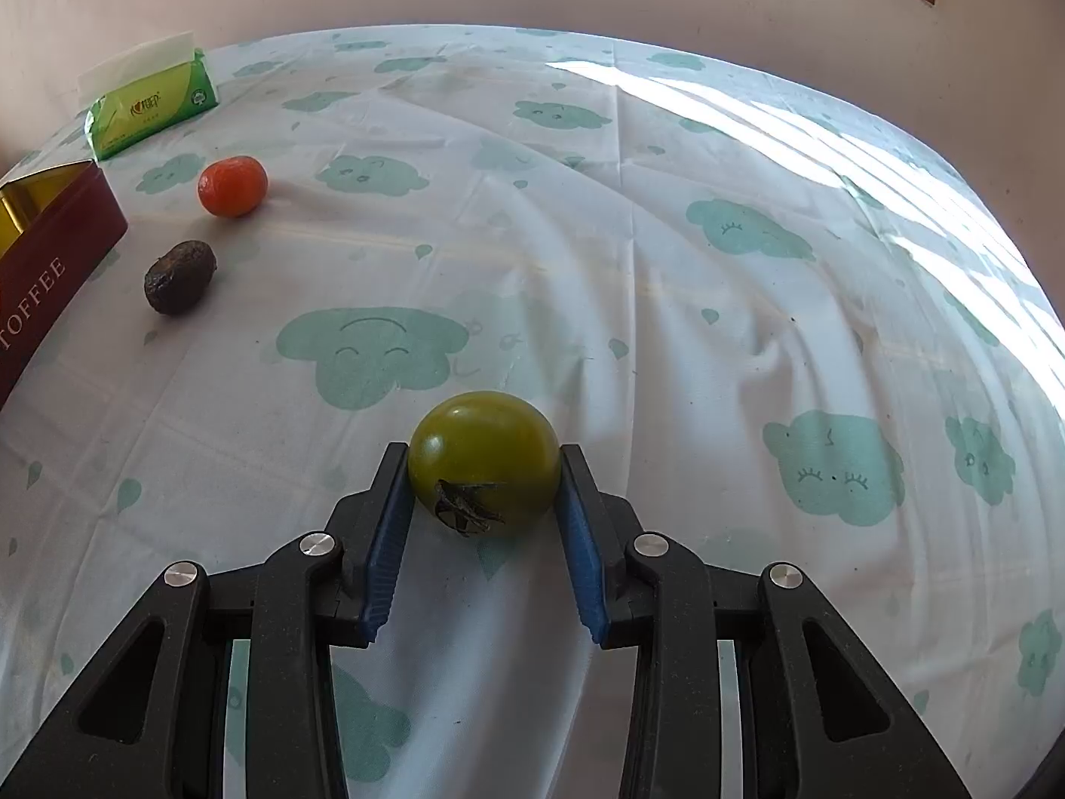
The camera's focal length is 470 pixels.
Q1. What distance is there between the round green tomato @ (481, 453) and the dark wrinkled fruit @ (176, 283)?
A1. around 14.5 cm

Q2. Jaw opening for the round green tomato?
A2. around 3.6 cm

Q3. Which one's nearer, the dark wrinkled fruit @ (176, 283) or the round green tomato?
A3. the round green tomato

